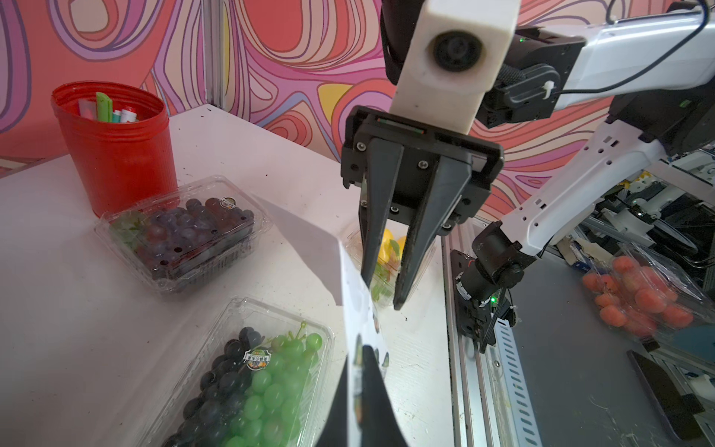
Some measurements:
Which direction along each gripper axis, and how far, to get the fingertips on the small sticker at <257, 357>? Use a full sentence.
The TCP reaches the small sticker at <257, 357> after a tool-frame translation of 10.2 centimeters left, 14.1 centimeters down and 10.3 centimeters forward.
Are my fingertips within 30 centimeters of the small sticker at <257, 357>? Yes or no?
yes
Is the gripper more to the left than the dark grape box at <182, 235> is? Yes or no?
no
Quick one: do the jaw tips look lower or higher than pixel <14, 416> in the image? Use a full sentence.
In the image, the jaw tips appear higher than pixel <14, 416>.
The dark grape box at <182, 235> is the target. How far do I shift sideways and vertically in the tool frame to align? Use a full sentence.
To line the gripper up with the dark grape box at <182, 235> in its own frame, it should move 22.0 centimeters left and 6.9 centimeters down.
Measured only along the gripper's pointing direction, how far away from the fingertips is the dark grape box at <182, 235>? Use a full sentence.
The approach-axis offset between the TCP and the dark grape box at <182, 235> is 20.7 centimeters.
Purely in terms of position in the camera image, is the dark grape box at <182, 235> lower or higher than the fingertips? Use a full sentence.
The dark grape box at <182, 235> is higher in the camera image.
